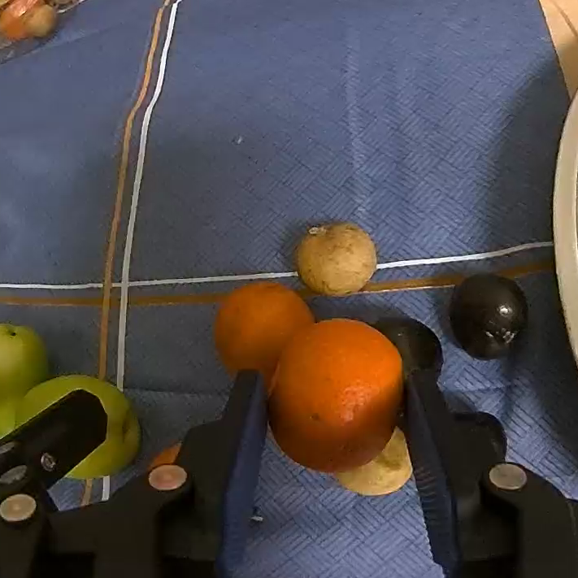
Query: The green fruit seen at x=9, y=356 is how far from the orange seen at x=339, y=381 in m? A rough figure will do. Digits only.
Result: 0.14
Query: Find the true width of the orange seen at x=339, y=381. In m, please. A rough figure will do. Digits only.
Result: 0.03
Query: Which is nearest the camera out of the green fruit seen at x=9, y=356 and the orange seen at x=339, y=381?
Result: orange
